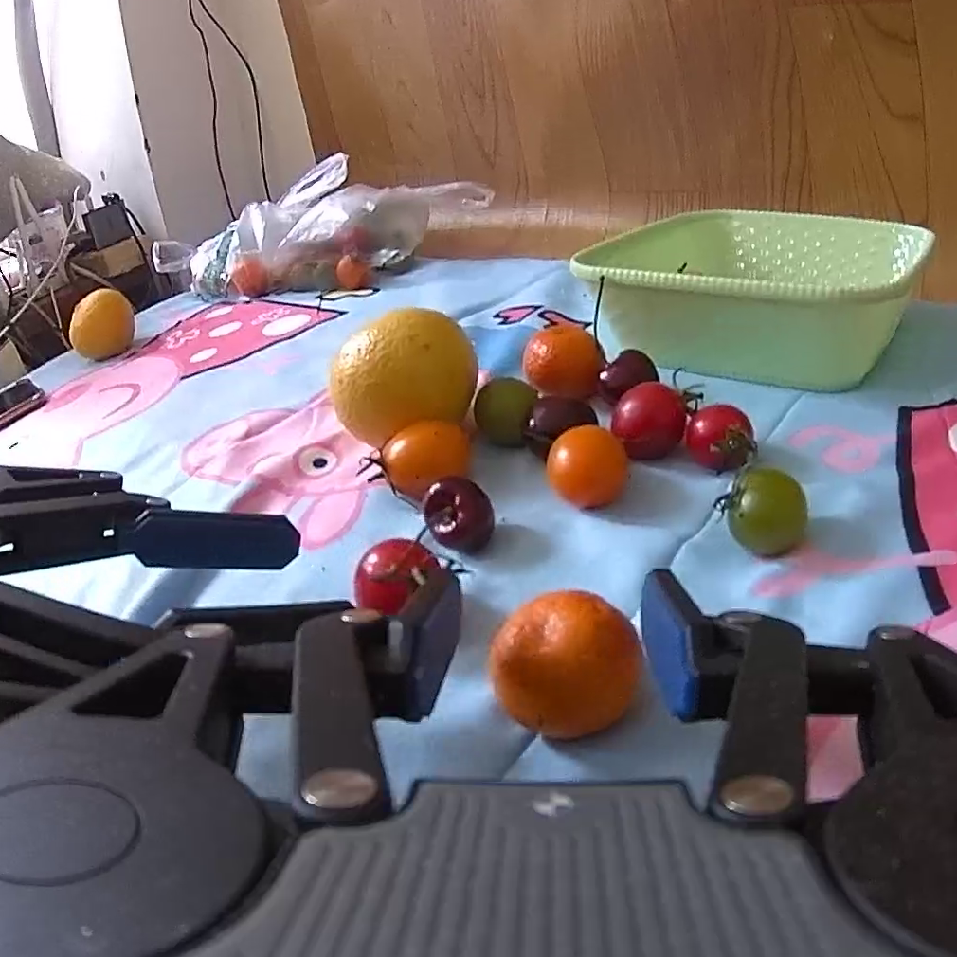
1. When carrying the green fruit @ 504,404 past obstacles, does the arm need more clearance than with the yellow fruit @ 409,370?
No.
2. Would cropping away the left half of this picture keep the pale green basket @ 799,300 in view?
Yes.
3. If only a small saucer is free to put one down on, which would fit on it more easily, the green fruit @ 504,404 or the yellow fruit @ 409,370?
The green fruit.
